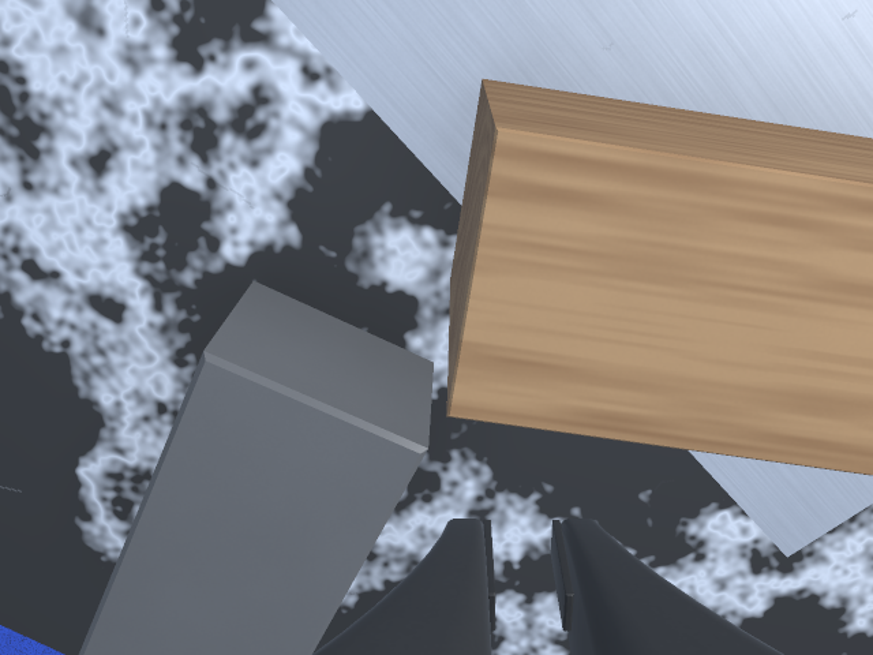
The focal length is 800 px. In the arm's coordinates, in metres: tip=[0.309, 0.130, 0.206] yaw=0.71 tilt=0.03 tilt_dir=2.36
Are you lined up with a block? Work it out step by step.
Block: pixel (664, 279)
Where the gripper would land: (492, 294)
Offset right in the picture ≈ 0.027 m
Offset up in the picture ≈ 0.034 m
Picture right, in the arm's axes = (cos(yaw), sin(yaw)) = (cos(0.71), sin(0.71)) = (0.758, 0.652)
Picture up, in the arm's axes = (-sin(yaw), cos(yaw)) = (-0.652, 0.758)
Move = offset right × picture right + offset up × picture up = 0.027 × (0.758, 0.652) + 0.034 × (-0.652, 0.758) = (-0.002, 0.043) m
Goal = tip + move = (0.309, 0.130) + (-0.002, 0.043) = (0.307, 0.173) m
Distance to move = √((-0.002)² + 0.043²) = 0.043 m
Lined up (within 0.02 m)? 0.043 ≥ 0.02, so no
